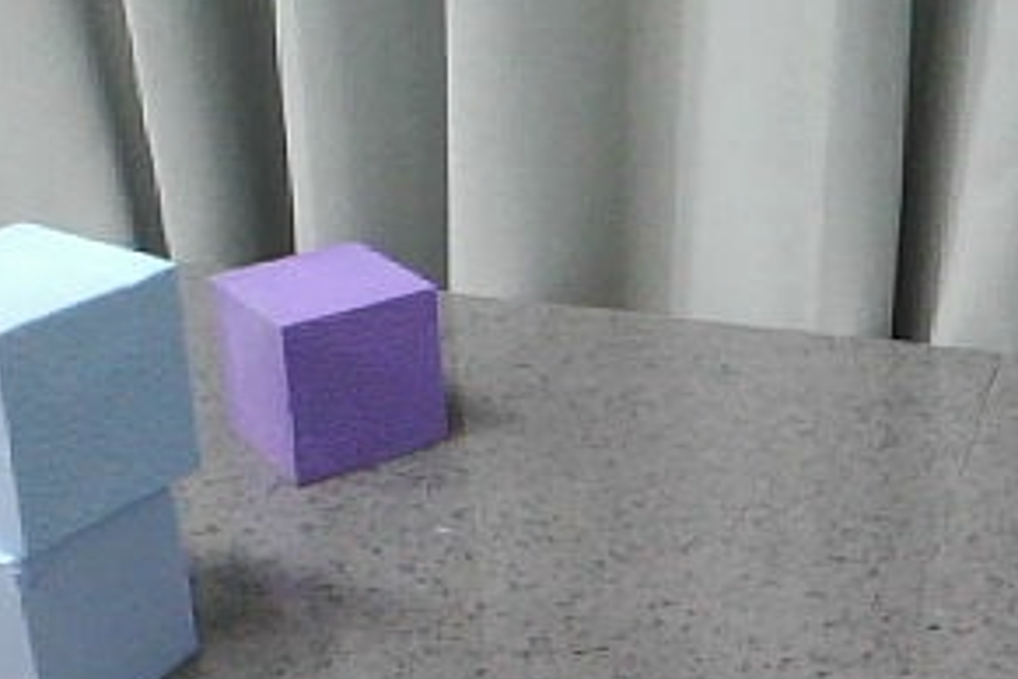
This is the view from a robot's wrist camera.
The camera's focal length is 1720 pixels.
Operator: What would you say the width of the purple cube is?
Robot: 75 millimeters
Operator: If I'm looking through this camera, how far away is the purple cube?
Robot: 584 millimeters
